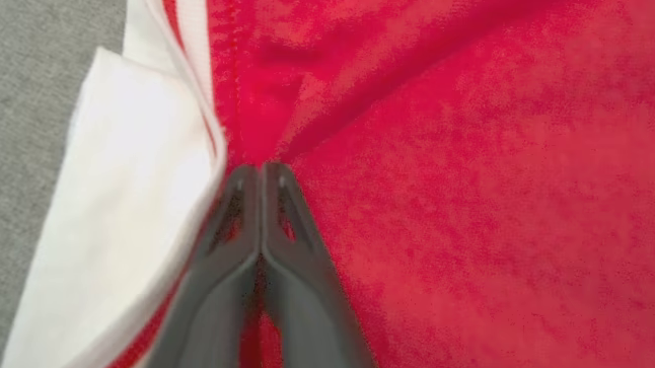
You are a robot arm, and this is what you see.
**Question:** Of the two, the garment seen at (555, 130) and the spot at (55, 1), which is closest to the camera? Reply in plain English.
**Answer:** Between the garment seen at (555, 130) and the spot at (55, 1), the one more in the foreground is the garment seen at (555, 130).

